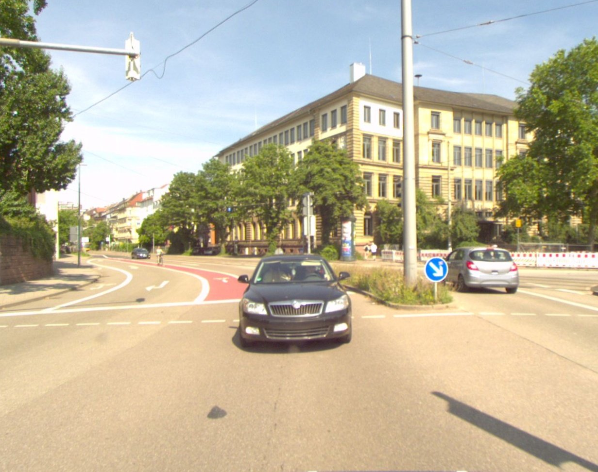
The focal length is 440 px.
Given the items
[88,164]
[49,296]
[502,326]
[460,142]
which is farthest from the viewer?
[460,142]

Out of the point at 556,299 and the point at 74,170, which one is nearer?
the point at 556,299

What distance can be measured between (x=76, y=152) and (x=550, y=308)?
31.2 m

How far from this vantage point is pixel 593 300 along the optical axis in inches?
505

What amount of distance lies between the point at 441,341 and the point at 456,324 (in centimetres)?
159

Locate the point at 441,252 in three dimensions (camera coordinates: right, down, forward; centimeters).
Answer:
(1328, 159, 4045)

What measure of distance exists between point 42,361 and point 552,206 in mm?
44691

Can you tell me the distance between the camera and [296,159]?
53.9 meters

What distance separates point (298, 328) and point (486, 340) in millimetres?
3321

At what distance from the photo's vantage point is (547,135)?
42488mm

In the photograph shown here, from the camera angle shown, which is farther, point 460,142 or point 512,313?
point 460,142

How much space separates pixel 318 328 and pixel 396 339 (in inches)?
82.3

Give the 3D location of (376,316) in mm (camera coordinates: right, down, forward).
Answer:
(1812, 1880, 10147)

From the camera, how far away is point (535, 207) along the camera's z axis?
42526mm

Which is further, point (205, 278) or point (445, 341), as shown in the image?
point (205, 278)

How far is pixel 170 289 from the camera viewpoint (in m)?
18.9

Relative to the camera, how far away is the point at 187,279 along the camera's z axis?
24202mm

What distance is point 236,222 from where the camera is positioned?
67507mm

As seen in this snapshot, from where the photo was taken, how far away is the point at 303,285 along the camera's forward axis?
8.61 m

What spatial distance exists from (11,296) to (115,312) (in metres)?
7.04

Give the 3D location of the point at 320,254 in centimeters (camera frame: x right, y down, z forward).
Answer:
(242, 199, 4719)

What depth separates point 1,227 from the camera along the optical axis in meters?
20.2

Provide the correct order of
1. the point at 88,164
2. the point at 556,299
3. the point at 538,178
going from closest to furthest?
the point at 556,299 < the point at 88,164 < the point at 538,178
